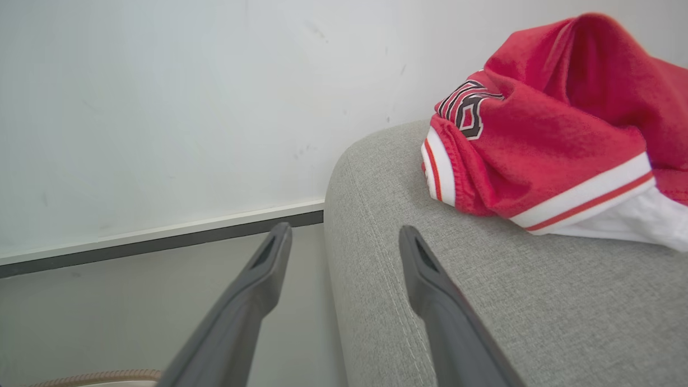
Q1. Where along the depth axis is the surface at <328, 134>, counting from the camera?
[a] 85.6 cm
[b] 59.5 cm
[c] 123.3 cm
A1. [b]

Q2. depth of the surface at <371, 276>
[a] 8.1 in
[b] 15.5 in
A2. [a]

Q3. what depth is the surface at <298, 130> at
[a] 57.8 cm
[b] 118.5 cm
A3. [a]

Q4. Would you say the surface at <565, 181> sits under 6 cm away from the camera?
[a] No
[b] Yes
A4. [a]

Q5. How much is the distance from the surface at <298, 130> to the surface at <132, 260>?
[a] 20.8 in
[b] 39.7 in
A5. [a]

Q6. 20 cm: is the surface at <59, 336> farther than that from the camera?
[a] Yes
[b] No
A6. [a]

